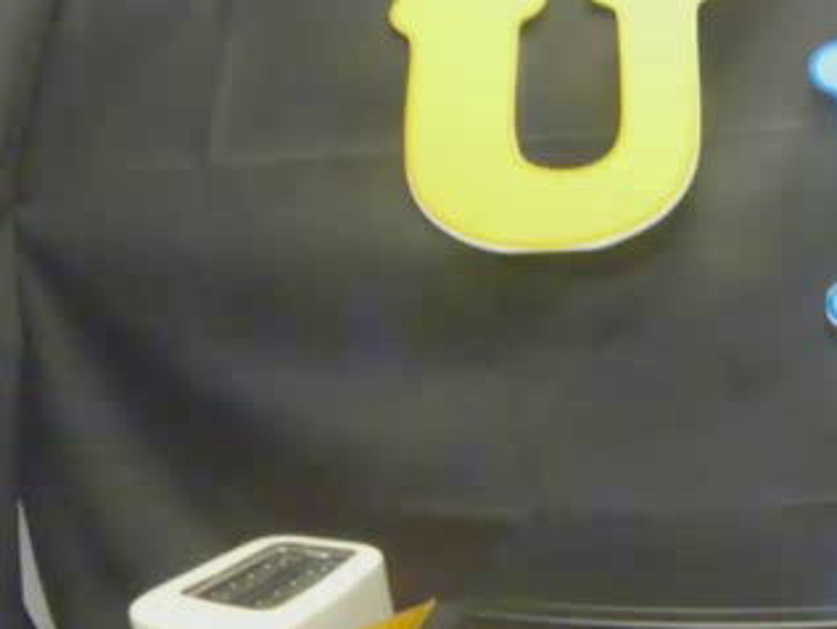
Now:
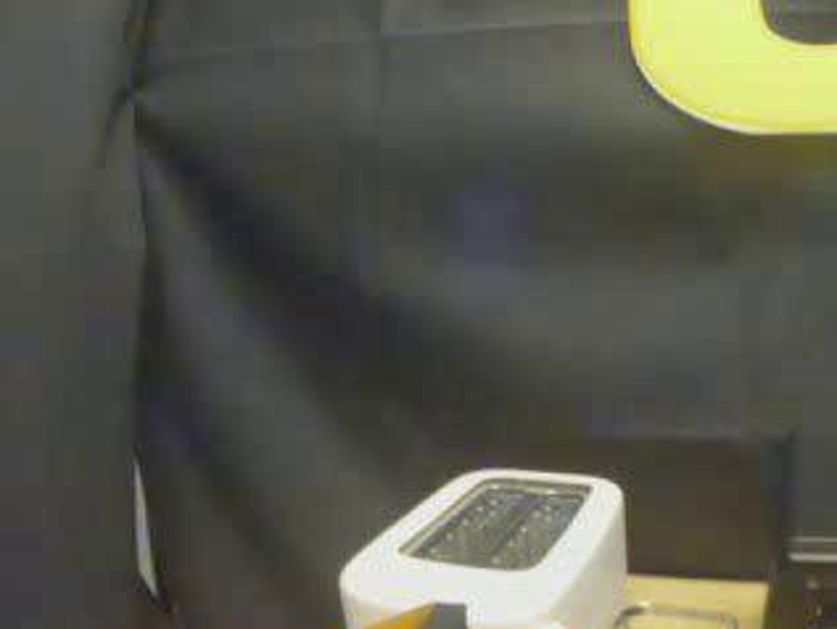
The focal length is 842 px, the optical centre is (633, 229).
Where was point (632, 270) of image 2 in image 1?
[409, 369]
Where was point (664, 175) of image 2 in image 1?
[442, 285]
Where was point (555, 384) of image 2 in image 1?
[346, 466]
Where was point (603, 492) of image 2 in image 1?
[364, 556]
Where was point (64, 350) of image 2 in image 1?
out of view
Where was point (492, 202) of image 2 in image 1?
[295, 308]
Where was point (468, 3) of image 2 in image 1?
[277, 133]
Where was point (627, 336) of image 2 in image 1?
[407, 426]
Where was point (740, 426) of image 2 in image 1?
[507, 506]
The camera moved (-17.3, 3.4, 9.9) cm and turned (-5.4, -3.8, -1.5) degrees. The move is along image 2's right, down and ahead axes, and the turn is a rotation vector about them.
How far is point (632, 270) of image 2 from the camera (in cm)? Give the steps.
Match in image 1: (409, 369)
Lens distortion: too large to triangulate
Depth by eye ≈ 74.1 cm
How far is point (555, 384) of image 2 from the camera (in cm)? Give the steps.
Match in image 1: (346, 466)
Lens distortion: too large to triangulate
Depth by eye ≈ 75.4 cm
